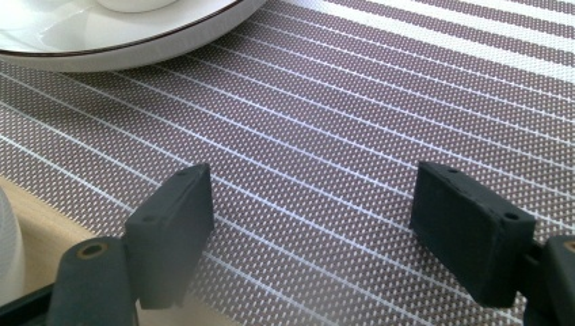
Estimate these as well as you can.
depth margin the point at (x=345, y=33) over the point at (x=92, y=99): 20 millimeters.
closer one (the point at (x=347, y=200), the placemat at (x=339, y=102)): The point at (x=347, y=200).
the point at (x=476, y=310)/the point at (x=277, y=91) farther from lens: The point at (x=277, y=91).
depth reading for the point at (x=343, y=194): 110 millimeters.
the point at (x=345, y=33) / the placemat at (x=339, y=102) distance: 49 millimeters.
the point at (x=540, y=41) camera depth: 150 millimeters.
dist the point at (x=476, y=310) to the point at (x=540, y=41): 142 millimeters.
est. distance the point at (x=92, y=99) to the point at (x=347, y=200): 124 millimeters.
